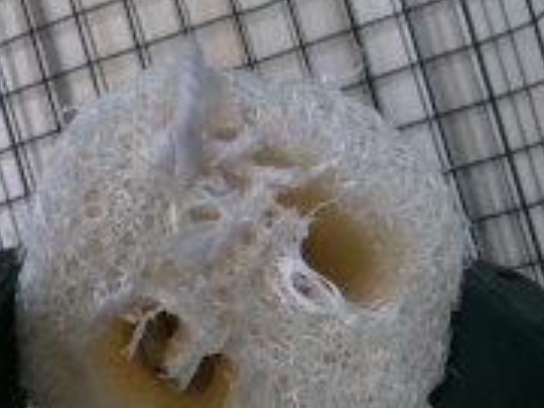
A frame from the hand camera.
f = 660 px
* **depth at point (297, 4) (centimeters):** 16.8
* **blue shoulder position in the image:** not in the image
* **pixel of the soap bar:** can't see any soap bar
